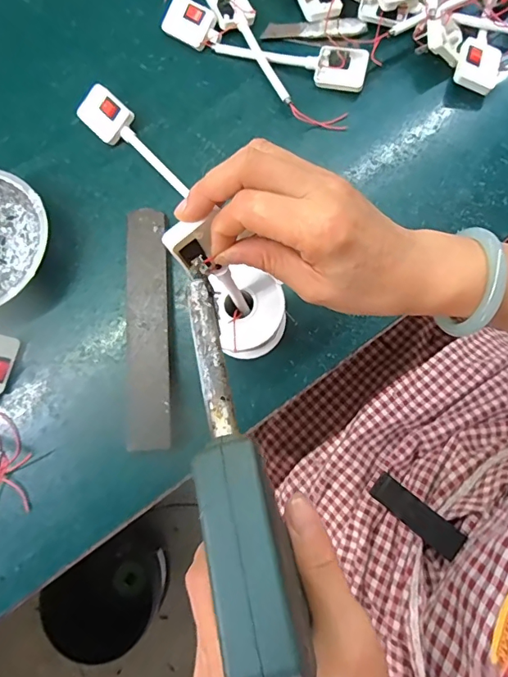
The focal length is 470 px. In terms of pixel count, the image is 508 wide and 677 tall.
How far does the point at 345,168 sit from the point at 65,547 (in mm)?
393

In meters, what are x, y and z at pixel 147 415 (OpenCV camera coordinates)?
(-0.083, 0.058, 0.382)

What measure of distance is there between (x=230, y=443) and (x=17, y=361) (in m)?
0.294

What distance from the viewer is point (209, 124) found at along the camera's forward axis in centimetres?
43.6

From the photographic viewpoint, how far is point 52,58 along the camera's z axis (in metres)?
0.453

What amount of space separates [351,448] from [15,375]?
1.055 ft

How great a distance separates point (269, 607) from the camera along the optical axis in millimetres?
171

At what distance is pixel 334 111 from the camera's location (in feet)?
1.412

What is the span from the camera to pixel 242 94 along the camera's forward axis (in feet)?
1.427

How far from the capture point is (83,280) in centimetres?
41.8

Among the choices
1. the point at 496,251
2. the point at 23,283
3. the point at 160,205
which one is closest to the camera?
the point at 496,251

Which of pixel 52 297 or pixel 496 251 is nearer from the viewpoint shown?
pixel 496 251

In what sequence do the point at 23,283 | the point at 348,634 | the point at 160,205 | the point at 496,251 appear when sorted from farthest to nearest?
the point at 160,205 > the point at 23,283 > the point at 496,251 > the point at 348,634

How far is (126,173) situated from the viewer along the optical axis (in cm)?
43.0

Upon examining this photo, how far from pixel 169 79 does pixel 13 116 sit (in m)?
0.156

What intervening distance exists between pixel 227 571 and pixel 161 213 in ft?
1.020

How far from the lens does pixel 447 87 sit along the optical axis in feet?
1.392

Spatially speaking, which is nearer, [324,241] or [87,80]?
[324,241]

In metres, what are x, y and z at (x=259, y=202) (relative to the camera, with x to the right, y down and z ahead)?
(0.003, -0.068, 0.228)

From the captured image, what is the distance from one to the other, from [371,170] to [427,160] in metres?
0.053

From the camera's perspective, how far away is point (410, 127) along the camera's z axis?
1.384ft

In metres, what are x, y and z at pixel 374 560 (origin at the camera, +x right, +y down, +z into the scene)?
(0.113, 0.203, 0.460)
